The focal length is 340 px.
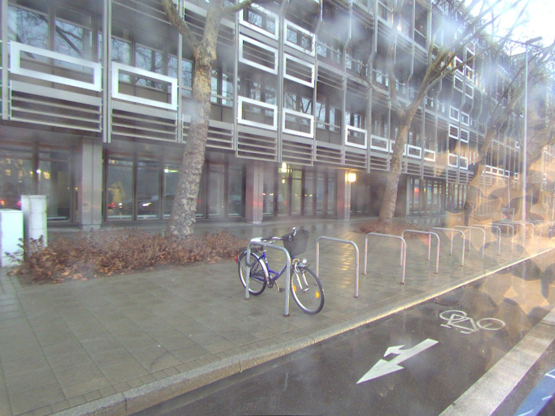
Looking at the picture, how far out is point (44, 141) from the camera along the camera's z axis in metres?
13.3

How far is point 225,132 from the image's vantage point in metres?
13.8

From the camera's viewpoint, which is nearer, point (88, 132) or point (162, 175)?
point (88, 132)

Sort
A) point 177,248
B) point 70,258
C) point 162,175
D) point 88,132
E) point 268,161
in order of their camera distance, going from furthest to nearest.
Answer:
point 268,161 > point 162,175 > point 88,132 > point 177,248 > point 70,258

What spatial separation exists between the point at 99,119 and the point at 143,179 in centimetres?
1716

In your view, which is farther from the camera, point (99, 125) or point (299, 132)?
point (299, 132)

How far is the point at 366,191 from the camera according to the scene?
28341 mm

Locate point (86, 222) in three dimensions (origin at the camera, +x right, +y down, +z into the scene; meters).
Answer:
(-6.59, 0.47, 11.95)

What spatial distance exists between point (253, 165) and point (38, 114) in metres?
8.88

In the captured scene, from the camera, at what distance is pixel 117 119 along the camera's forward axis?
1212cm

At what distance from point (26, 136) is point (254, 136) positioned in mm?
8778

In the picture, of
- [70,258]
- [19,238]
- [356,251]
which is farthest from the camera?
[356,251]

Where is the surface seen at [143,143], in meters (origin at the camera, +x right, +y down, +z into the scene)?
(-5.15, -2.40, 13.27)

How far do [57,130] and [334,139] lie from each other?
13943mm

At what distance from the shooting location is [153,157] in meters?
16.5

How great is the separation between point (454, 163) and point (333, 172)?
479 inches

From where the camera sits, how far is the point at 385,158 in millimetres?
24254

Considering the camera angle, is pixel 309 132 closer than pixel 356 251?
No

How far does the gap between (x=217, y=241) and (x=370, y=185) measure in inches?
918

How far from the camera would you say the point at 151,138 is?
42.4ft

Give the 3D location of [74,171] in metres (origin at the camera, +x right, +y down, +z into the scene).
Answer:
(-8.21, -1.44, 13.95)

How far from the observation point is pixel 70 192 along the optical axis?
1399cm

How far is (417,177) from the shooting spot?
2950 centimetres
